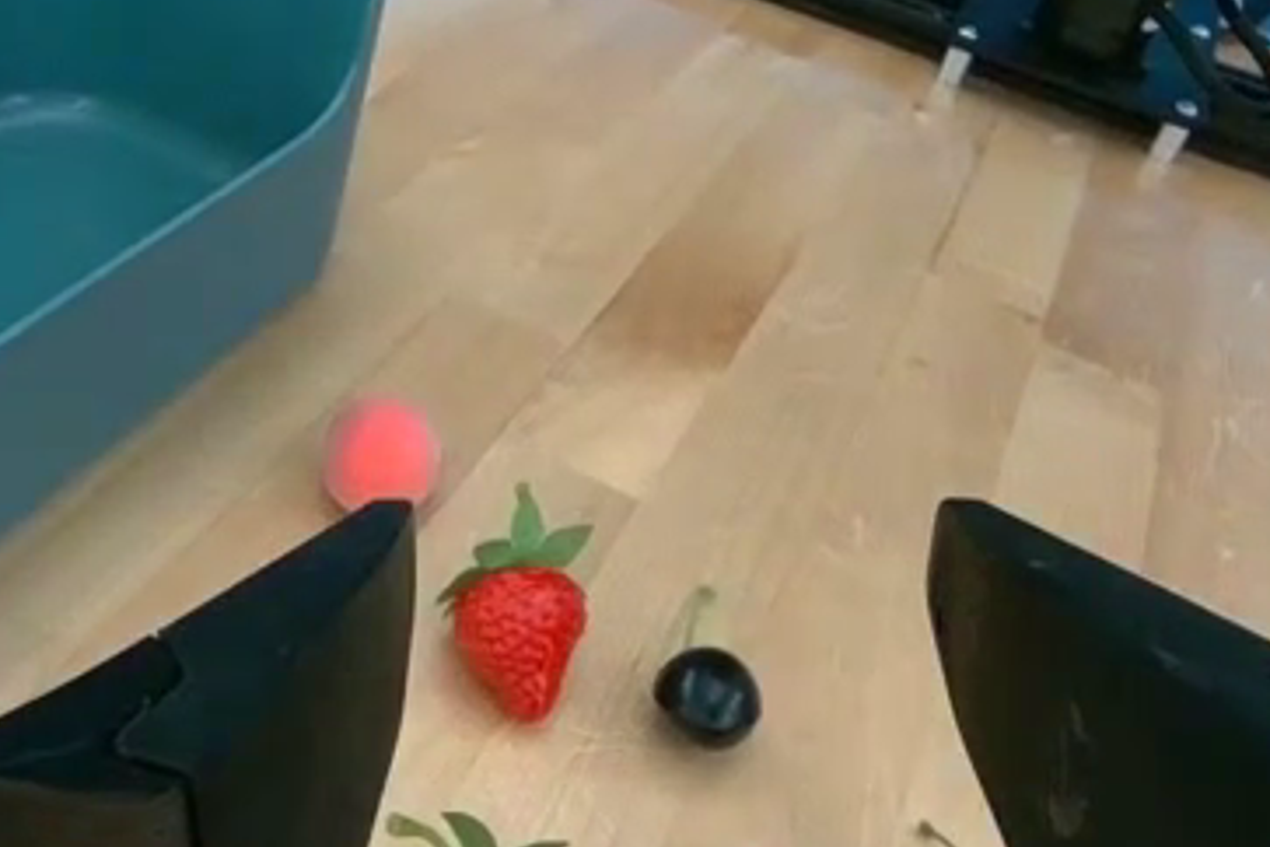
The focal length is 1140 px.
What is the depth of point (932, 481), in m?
0.357
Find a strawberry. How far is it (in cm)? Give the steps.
Location: (512, 596)
Opposite edges: (478, 678), (589, 525)
Size in the image = sqrt((589 - 478)^2 + (678 - 525)^2) = 189 px
Actual size: about 4.8 cm
Distance from the camera = focal length * actual size / size in the image = 1140 * 4.8 / 189 = 29.0 cm
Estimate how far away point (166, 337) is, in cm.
30.2
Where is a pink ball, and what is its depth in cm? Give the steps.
Location: (386, 456)
Opposite edges: (327, 455), (439, 455)
Size in the image = 439 - 327 = 112 px
Actual size: about 3.0 cm
Distance from the camera = focal length * actual size / size in the image = 1140 * 3.0 / 112 = 30.5 cm
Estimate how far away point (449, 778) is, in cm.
26.1
